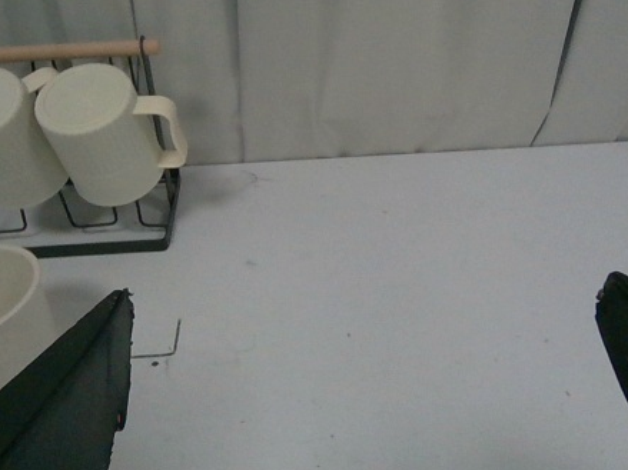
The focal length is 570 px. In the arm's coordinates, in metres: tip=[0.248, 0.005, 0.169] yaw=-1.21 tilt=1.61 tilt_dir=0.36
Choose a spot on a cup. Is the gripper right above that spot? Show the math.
Cup: at (92, 116)
Going straight down, the gripper lands: below the image
Error right in the image ≈ -0.161 m
Error up in the image ≈ 0.311 m
Image right, in the arm's axes = (cos(yaw), sin(yaw)) = (cos(-1.21), sin(-1.21)) = (0.353, -0.936)
Image up, in the arm's axes = (-sin(yaw), cos(yaw)) = (0.936, 0.353)
Move = error right × image right + error up × image up = -0.161 × (0.353, -0.936) + 0.311 × (0.936, 0.353) = (0.234, 0.260) m
Goal = tip + move = (0.248, 0.005) + (0.234, 0.260) = (0.482, 0.265) m
Distance to move = √(0.234² + 0.260²) = 0.350 m
Lined up (within 0.02 m)? 0.350 ≥ 0.02, so no
